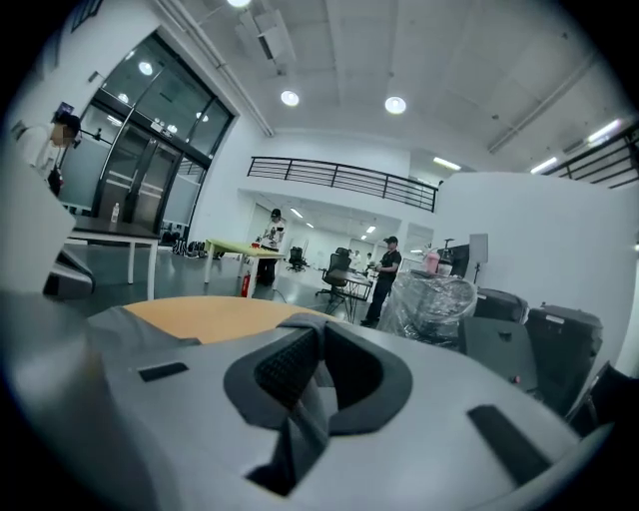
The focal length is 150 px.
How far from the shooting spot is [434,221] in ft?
11.469

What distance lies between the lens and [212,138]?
3.280 meters

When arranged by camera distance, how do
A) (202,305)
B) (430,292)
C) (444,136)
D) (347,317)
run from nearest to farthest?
(202,305)
(430,292)
(347,317)
(444,136)

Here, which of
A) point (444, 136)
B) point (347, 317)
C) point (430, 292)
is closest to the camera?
point (430, 292)

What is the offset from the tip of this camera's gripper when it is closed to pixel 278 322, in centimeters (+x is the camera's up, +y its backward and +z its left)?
(-21.1, -39.2, 15.1)

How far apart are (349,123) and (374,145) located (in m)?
1.096

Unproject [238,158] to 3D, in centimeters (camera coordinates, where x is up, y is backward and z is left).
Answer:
(296.6, -409.0, 272.0)

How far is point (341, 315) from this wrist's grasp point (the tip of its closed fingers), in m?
2.710

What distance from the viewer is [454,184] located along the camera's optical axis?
2708mm

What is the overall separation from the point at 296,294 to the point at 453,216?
3858 mm

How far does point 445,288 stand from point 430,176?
6.434m

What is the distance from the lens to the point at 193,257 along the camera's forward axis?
3221 millimetres

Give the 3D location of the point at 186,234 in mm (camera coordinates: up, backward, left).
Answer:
(444, -3475, 3915)

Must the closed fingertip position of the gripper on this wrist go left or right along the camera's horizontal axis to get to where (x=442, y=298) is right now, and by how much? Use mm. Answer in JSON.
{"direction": "right", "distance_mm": 797}

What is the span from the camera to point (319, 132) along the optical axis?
4.374m

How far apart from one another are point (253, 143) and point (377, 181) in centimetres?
443.8

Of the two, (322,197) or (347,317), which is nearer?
(347,317)

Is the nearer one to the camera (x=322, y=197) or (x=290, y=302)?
(x=290, y=302)

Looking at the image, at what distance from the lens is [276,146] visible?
4664mm

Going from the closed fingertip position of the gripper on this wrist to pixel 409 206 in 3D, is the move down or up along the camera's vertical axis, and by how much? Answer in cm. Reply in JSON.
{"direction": "up", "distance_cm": 122.6}

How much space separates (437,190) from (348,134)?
327.3cm

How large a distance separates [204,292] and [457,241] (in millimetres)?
4528

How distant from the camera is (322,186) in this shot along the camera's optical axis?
13.525 feet

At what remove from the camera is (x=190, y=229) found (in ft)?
11.352

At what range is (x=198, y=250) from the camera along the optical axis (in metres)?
3.378

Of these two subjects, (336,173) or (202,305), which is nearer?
(202,305)

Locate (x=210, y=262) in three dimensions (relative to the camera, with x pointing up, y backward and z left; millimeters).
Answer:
(-227, -2174, 1863)
